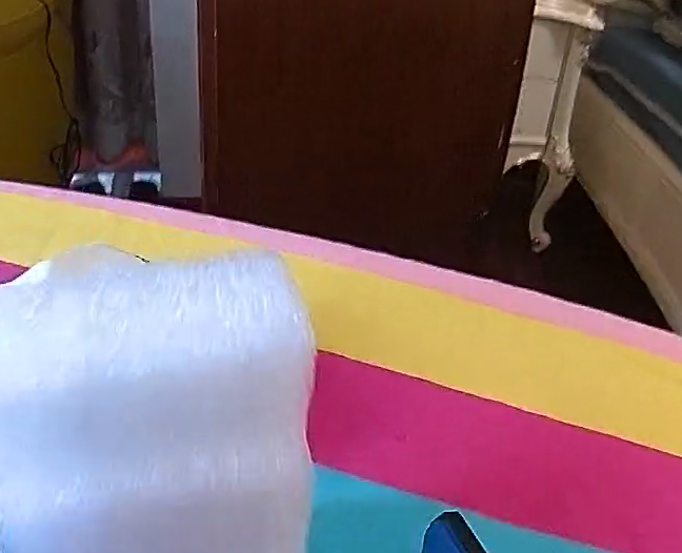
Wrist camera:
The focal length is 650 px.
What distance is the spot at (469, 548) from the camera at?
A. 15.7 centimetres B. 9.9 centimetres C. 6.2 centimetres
B
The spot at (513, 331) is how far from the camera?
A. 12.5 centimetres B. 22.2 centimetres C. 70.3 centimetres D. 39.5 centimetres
B
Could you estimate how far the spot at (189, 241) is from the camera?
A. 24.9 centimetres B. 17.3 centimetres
A
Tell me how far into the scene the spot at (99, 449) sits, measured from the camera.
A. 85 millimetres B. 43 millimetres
A
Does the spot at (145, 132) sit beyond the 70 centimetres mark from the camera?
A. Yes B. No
A
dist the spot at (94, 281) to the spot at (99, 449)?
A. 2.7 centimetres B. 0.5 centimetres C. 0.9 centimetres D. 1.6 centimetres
A
